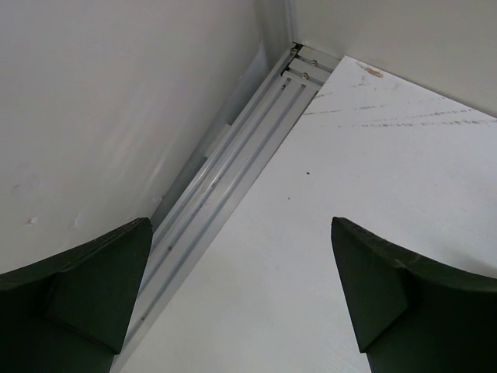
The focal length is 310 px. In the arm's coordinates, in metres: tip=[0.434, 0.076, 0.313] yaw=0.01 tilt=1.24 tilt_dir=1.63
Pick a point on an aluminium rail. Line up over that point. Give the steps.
Aluminium rail: at (225, 179)
Spot straight below the gripper: (282, 273)
Error right in the picture ≈ -0.086 m
Error up in the picture ≈ 0.153 m
Picture right, in the arm's axes = (cos(yaw), sin(yaw)) = (cos(0.01), sin(0.01)) = (1.000, 0.010)
Picture up, in the arm's axes = (-sin(yaw), cos(yaw)) = (-0.010, 1.000)
Move = error right * picture right + error up * picture up = -0.086 * (1.000, 0.010) + 0.153 * (-0.010, 1.000) = (-0.088, 0.152) m
New position = tip + move = (0.434, 0.076) + (-0.088, 0.152) = (0.346, 0.228) m
Length of the move = sqrt((-0.088)^2 + 0.152^2) = 0.176 m
Lined up to begin with (within 0.02 m)? 0.176 >= 0.02, so no
